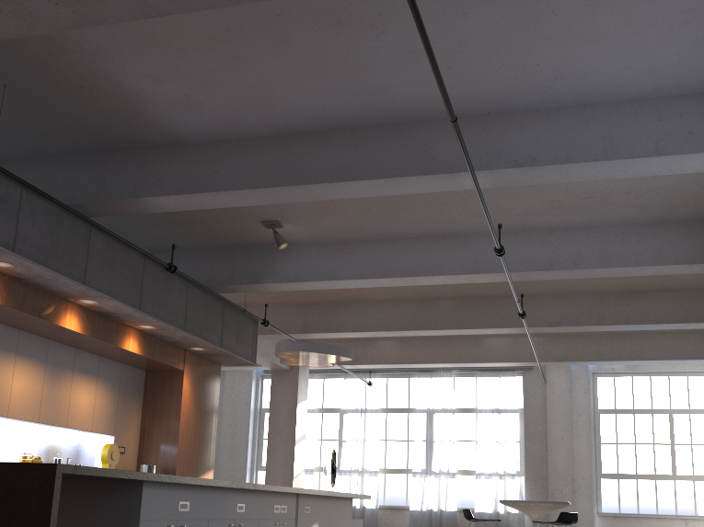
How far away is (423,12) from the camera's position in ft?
17.9

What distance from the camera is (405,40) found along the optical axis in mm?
5784

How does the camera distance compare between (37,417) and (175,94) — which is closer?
(175,94)

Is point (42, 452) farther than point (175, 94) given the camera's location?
Yes

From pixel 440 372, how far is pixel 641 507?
194 inches

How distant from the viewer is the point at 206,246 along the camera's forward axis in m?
10.4

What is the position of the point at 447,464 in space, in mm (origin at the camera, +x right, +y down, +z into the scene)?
(2039, 4284, 17104)

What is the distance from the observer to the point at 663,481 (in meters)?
16.2

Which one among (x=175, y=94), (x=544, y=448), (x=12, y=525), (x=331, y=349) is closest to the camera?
(x=12, y=525)

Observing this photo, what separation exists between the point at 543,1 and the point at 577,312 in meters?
7.25

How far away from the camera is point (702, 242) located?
348 inches

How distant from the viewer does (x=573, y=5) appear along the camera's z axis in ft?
17.5

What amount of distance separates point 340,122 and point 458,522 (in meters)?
12.0

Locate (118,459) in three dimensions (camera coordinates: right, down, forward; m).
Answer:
(-2.73, 2.29, 9.39)

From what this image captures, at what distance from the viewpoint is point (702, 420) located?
53.6ft

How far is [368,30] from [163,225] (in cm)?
479

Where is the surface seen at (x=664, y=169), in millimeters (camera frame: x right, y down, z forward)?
(2468, -737, 6492)

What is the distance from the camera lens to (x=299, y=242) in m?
10.1

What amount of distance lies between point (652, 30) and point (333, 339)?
429 inches

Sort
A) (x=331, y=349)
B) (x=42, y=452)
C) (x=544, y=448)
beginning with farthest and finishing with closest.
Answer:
(x=544, y=448), (x=331, y=349), (x=42, y=452)

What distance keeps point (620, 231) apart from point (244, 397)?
11537 millimetres

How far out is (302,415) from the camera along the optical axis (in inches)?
620

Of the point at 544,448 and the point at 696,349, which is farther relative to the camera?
the point at 544,448
